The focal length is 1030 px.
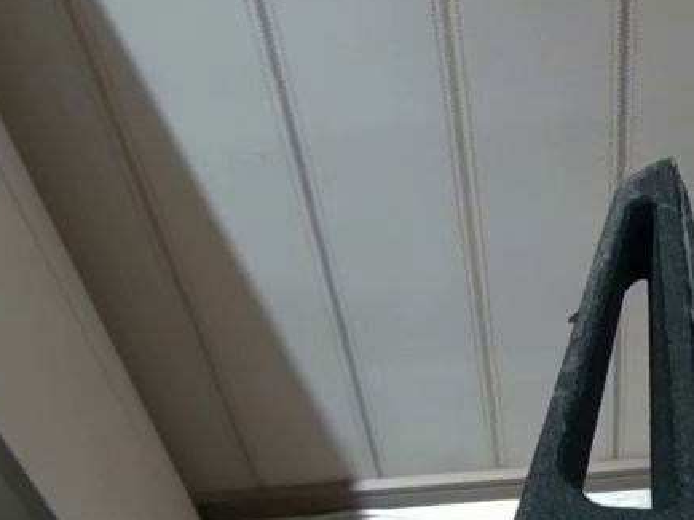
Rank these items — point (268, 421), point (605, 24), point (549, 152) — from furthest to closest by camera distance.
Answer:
point (268, 421)
point (549, 152)
point (605, 24)

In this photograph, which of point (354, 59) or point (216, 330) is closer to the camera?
point (354, 59)

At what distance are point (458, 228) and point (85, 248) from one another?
29.5 centimetres

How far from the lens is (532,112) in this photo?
2.328 ft

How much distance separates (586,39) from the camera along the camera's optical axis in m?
0.660

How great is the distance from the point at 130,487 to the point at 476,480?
32.7cm

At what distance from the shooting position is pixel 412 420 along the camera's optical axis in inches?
38.71

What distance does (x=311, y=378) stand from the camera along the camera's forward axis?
95.9 cm

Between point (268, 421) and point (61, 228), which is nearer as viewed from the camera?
point (61, 228)

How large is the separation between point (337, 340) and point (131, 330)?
17.4 cm

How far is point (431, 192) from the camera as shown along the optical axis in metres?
0.776

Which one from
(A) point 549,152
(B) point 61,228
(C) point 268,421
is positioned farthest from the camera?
(C) point 268,421

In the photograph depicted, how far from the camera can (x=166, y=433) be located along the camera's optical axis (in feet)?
3.418

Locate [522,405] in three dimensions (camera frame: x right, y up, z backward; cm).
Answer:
(16.3, -13.6, -95.2)

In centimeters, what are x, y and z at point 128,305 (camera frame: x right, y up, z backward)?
(-17.3, -3.7, -92.0)

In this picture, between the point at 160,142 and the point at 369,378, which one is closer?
the point at 160,142

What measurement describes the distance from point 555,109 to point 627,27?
82 mm

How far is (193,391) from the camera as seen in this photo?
993 millimetres

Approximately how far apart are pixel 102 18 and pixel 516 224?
0.318 m

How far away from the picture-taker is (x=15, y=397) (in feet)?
2.436

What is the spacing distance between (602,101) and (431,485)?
50.0 centimetres

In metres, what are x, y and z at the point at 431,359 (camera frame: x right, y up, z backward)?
(0.076, -0.087, -0.914)

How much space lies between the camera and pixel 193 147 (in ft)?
2.575
